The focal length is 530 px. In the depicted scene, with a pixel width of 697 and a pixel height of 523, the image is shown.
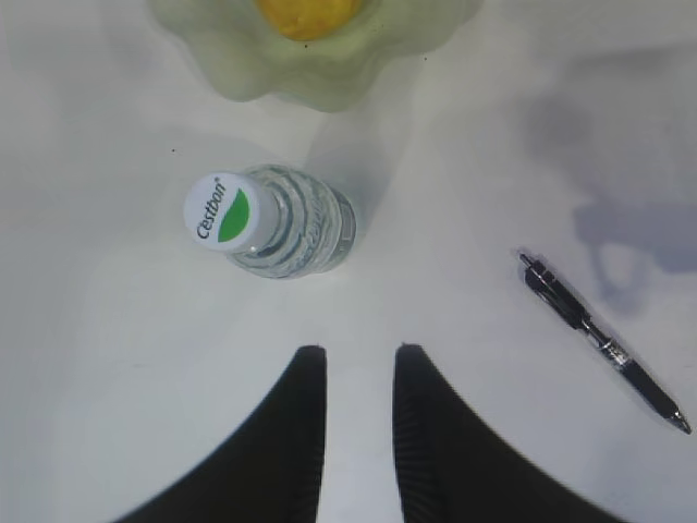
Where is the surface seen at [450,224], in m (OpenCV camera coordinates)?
(0.068, -0.013, 0.362)

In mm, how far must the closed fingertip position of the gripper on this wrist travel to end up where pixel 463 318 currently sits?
252

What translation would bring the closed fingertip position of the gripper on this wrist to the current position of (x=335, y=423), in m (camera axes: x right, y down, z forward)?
(-0.011, 0.093, 0.255)

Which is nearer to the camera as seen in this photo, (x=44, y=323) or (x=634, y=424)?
(x=634, y=424)

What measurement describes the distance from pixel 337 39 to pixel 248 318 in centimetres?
20.6

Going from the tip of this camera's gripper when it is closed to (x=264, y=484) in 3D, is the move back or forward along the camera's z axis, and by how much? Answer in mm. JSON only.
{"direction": "back", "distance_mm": 52}

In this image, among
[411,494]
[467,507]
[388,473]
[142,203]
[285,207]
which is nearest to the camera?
[467,507]

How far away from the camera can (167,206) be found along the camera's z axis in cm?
39.9

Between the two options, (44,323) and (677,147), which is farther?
(44,323)

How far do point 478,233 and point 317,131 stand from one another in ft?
0.436

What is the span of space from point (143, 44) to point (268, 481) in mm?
406

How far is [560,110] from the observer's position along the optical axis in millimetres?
351

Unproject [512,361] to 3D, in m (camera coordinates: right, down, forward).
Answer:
(0.108, 0.077, 0.354)

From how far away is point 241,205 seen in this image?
0.666 feet

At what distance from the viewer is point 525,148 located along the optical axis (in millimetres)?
354

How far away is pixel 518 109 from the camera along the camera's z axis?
0.355 meters

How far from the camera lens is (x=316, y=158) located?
1.245 ft

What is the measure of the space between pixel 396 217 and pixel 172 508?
31.4 centimetres

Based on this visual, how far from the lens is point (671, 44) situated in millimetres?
339

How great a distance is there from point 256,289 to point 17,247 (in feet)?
0.645

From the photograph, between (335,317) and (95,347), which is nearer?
(335,317)

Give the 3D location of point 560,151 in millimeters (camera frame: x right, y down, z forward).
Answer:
(137, -60, 350)

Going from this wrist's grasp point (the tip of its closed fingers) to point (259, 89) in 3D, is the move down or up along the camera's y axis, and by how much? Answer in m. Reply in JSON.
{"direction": "up", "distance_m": 0.130}

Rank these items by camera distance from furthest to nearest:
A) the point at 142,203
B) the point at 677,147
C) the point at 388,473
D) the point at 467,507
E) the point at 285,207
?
1. the point at 142,203
2. the point at 388,473
3. the point at 677,147
4. the point at 285,207
5. the point at 467,507

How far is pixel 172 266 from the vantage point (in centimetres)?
39.8

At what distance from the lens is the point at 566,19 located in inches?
13.80
